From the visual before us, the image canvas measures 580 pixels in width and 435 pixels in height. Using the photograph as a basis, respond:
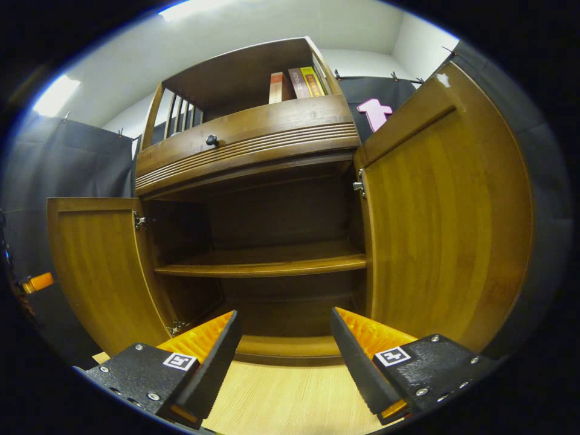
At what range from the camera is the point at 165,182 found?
38.0 cm

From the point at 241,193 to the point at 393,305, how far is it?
70.0cm

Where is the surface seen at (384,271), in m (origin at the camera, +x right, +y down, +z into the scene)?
(0.156, 0.099, 0.279)

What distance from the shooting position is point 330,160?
1.128 ft

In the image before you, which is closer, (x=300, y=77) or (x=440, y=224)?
(x=440, y=224)

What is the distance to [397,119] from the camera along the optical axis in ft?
0.52

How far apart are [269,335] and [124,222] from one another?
0.59m

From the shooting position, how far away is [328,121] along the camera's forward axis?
33.0 centimetres

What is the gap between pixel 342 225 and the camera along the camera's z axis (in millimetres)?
741

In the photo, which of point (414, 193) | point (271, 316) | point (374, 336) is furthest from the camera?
point (271, 316)

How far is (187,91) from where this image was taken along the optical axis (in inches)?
23.68

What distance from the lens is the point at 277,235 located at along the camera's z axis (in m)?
0.77

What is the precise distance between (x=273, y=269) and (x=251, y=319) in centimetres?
43.3

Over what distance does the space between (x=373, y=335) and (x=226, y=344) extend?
3.84 inches

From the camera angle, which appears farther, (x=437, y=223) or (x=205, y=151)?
(x=205, y=151)

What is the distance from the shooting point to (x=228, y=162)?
1.172 feet

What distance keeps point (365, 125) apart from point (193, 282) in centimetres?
110.7

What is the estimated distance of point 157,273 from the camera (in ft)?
1.47

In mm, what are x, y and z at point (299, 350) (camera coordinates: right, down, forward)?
(34, 435, 437)

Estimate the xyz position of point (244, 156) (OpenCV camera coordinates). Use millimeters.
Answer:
(-88, -137, 353)

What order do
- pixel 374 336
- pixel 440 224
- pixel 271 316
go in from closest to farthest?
pixel 374 336, pixel 440 224, pixel 271 316

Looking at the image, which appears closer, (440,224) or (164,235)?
(440,224)

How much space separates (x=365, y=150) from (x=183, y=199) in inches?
22.97
